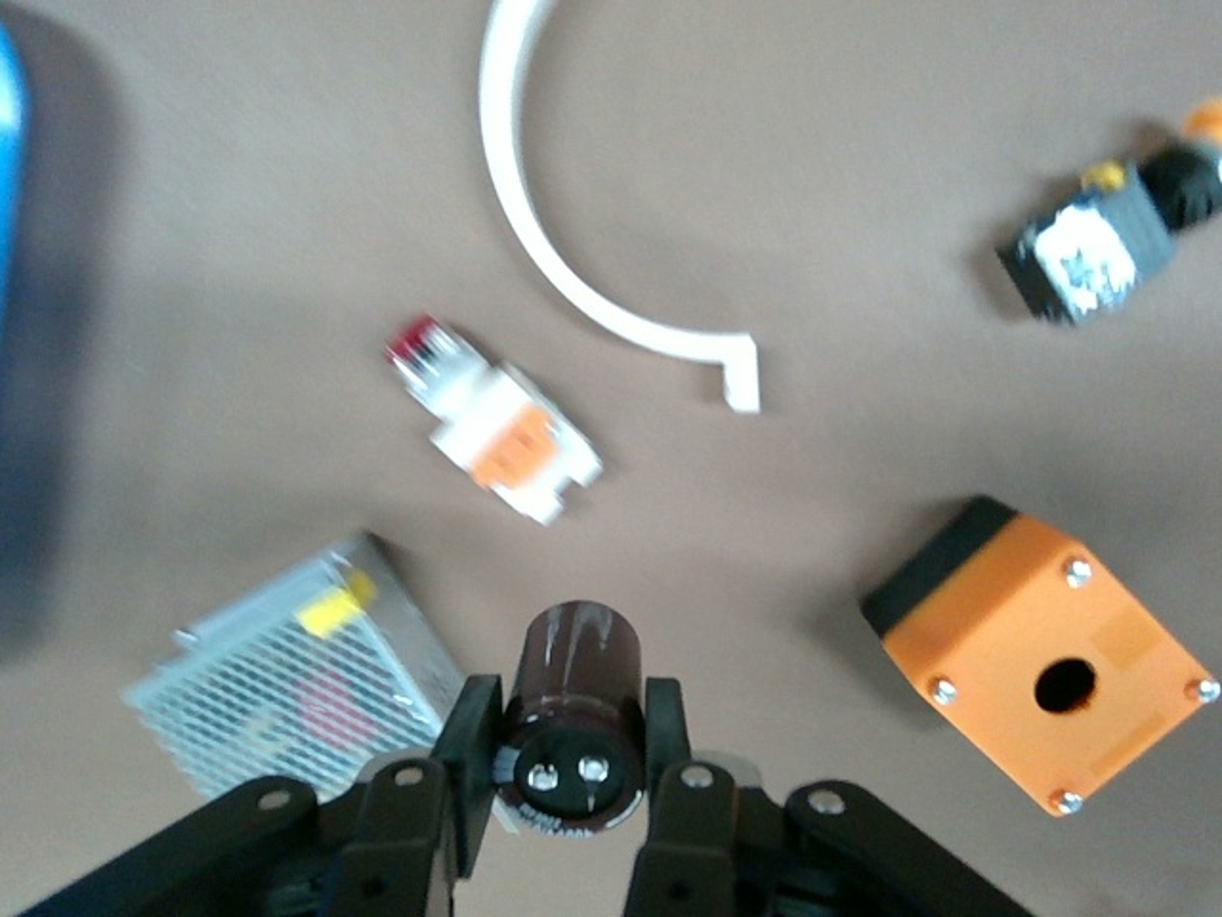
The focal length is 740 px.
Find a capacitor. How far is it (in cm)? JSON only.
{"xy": [575, 711], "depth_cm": 13.7}
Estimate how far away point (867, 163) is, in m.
0.268
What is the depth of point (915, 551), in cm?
30.1
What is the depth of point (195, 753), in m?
0.282
